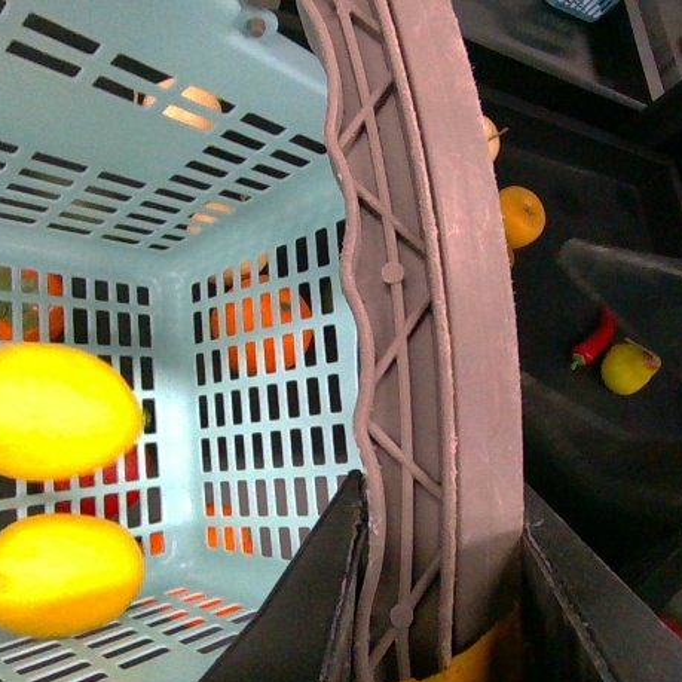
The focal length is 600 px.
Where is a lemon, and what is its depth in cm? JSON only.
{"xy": [31, 412], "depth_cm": 25.6}
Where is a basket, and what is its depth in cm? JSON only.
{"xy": [121, 207], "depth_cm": 29.9}
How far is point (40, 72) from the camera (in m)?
0.205
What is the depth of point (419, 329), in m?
0.082
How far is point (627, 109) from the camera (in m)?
0.988
